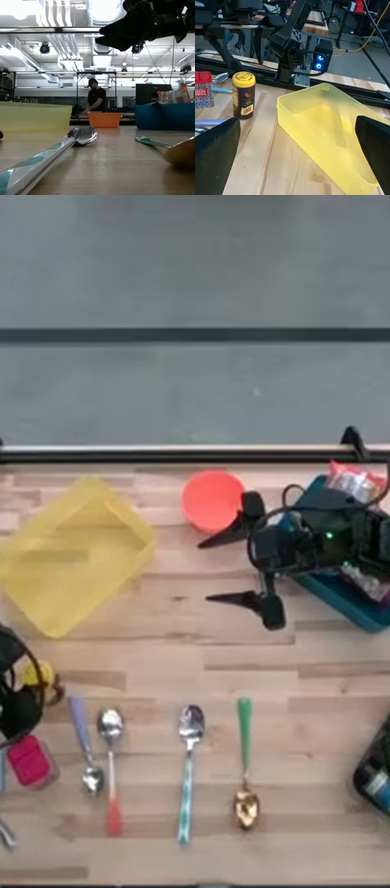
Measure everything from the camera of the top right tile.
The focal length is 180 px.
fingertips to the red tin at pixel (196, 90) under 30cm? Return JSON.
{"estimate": false}
